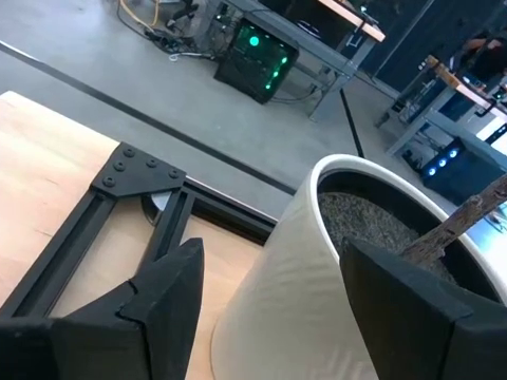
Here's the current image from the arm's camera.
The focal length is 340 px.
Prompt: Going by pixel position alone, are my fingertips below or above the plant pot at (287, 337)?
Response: Above.

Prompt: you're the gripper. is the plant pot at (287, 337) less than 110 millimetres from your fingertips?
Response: Yes.

